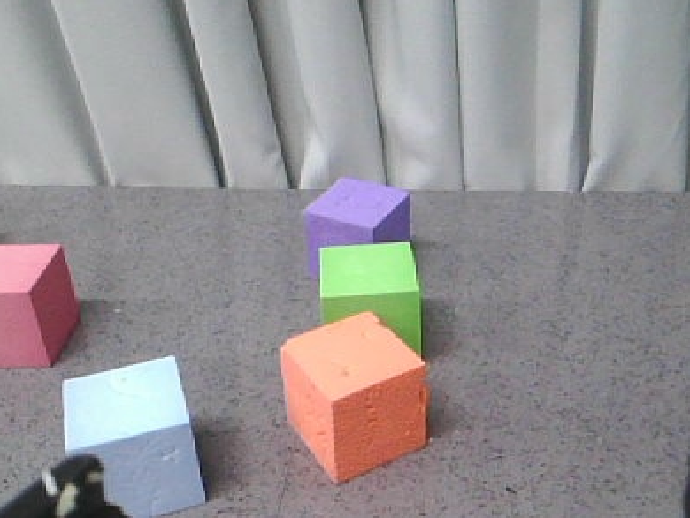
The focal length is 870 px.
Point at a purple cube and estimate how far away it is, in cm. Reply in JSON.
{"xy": [354, 213], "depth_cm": 61.9}
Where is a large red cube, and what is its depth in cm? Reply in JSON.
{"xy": [7, 297], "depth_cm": 54.5}
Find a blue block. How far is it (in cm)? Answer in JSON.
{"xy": [126, 416], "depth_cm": 44.6}
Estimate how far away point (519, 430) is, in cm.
51.3
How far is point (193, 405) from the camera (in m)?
0.540
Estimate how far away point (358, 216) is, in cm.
61.7
